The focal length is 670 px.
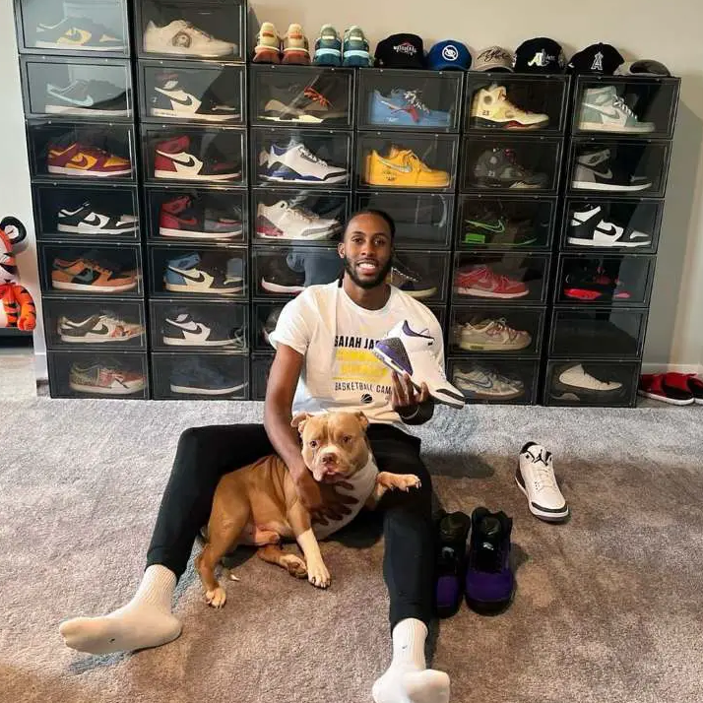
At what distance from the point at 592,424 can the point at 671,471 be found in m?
0.46

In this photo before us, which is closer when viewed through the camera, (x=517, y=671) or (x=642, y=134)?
(x=517, y=671)

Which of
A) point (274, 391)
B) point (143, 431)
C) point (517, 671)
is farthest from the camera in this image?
point (143, 431)

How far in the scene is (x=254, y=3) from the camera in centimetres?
279

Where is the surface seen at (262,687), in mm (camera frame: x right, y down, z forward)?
(-170, 643, 1278)

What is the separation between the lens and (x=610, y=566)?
5.65 feet

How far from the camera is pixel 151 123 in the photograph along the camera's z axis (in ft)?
8.73

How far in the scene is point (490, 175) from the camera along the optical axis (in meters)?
2.80

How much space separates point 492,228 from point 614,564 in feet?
5.08

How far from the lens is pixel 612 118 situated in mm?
2745

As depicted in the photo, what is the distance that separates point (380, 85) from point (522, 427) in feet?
4.85

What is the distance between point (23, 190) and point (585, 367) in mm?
2663

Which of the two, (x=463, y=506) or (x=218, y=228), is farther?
(x=218, y=228)

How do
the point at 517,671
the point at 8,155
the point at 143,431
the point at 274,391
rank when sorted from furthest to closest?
the point at 8,155 > the point at 143,431 > the point at 274,391 > the point at 517,671

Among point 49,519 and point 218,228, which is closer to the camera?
point 49,519

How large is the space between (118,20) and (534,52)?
162cm

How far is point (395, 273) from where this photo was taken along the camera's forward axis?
2872 millimetres

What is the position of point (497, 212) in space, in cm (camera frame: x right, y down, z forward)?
(62, -59, 287)

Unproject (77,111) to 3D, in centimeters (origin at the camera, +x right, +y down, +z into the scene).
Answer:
(-107, -93, 263)

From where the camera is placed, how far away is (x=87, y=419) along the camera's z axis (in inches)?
103

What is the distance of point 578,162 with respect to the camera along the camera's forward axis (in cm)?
279

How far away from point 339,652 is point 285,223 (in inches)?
72.6

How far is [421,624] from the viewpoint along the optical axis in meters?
1.31
